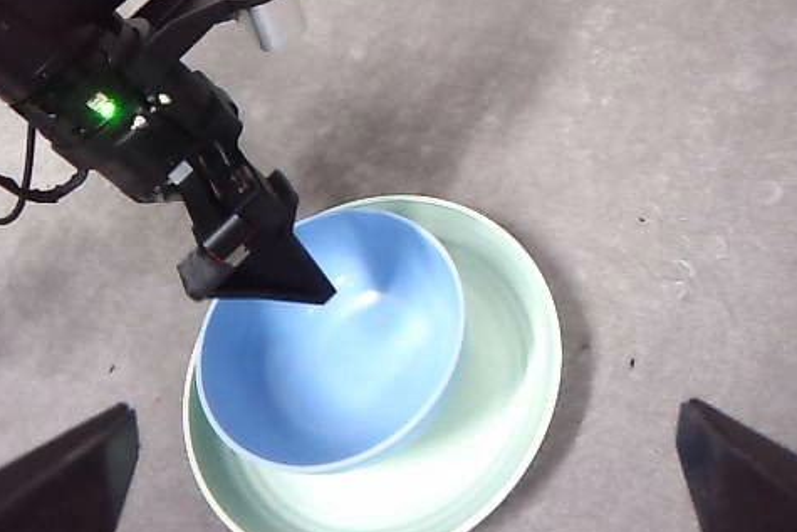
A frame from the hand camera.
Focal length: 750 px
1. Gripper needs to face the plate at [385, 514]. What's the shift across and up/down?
left: 11mm, then down: 179mm
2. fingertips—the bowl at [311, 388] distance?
286mm
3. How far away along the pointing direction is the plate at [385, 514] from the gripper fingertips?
187mm
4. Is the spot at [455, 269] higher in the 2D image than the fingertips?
yes
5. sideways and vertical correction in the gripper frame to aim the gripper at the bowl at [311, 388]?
left: 51mm, then down: 144mm
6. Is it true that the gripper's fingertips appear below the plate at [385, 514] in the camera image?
no
